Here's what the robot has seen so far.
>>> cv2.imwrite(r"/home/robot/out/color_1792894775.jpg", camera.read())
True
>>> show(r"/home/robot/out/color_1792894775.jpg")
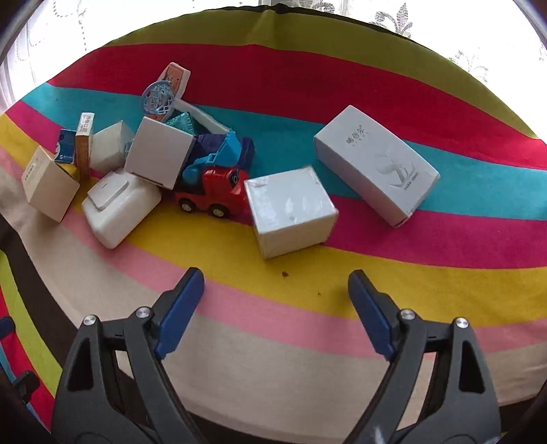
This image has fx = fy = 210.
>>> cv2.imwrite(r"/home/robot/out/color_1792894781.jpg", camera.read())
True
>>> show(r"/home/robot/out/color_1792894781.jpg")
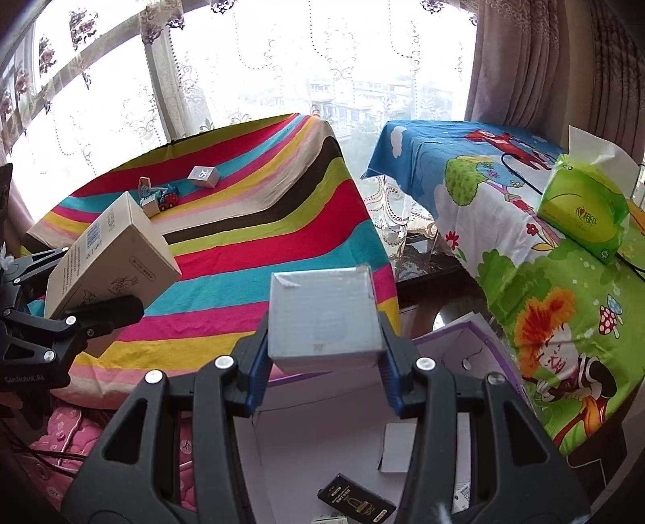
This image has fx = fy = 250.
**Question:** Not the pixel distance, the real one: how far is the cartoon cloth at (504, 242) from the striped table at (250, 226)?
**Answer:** 15.7 inches

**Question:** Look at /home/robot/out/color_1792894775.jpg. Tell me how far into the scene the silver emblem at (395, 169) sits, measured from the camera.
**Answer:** 4.6 inches

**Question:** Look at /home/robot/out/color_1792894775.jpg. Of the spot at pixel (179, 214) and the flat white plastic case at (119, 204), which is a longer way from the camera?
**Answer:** The spot at pixel (179, 214)

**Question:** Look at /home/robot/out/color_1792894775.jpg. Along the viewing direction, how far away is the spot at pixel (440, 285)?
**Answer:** 4.4 inches

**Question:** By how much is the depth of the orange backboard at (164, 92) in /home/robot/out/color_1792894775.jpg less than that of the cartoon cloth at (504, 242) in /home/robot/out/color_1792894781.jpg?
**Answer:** 4.1 inches

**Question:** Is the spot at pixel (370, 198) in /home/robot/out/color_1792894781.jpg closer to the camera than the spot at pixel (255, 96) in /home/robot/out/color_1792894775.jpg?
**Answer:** No

